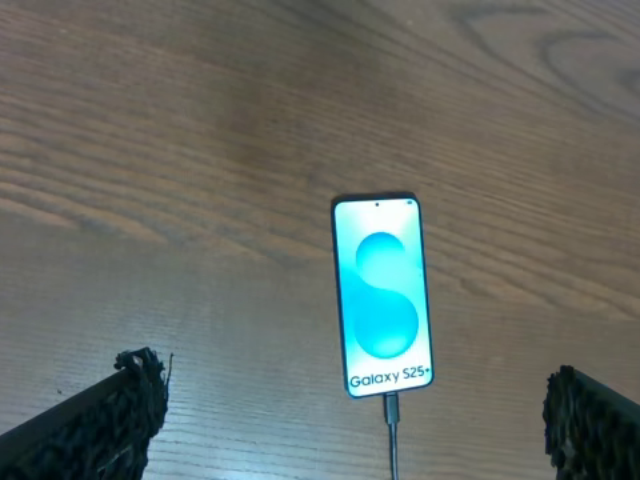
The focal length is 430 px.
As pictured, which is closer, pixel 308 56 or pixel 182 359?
pixel 182 359

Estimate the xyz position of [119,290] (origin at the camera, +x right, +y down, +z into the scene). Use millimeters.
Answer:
(-142, 36, 320)

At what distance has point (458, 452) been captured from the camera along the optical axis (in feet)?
1.195

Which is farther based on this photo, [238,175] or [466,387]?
[466,387]

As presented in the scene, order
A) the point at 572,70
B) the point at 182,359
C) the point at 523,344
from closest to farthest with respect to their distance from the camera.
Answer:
the point at 182,359
the point at 523,344
the point at 572,70

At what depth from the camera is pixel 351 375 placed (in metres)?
0.342

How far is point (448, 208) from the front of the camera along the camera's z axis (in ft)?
1.231

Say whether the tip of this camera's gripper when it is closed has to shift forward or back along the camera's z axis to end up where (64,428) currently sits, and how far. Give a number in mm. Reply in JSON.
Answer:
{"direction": "back", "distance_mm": 20}

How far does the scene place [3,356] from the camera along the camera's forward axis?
30.4 cm

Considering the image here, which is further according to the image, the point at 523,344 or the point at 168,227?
the point at 523,344

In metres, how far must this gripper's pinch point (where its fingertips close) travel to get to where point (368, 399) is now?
0.276

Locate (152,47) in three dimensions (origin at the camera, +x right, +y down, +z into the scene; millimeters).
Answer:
(-124, -144, 334)

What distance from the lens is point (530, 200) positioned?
392 millimetres

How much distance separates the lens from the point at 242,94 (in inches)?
13.58

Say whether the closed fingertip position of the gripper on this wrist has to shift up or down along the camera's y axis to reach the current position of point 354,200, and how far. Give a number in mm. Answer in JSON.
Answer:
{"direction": "up", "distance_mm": 66}

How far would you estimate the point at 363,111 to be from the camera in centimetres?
36.4

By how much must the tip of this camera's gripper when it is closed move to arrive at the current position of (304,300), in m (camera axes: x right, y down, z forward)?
(-0.018, 0.014, 0.251)

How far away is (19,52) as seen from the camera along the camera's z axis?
1.037 ft

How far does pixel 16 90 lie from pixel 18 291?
13.9 cm

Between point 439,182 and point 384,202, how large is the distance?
59 millimetres

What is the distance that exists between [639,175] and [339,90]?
1.070 ft

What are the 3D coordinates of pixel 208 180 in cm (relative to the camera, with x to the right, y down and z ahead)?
(-8.3, -4.5, 33.6)

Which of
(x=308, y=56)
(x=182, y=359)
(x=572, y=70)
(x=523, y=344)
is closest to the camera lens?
(x=182, y=359)

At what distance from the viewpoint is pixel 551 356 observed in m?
0.388

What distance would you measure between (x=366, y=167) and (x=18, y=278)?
0.263 meters

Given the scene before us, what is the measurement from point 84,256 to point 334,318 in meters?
0.187

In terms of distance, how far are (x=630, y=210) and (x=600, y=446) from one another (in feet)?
1.429
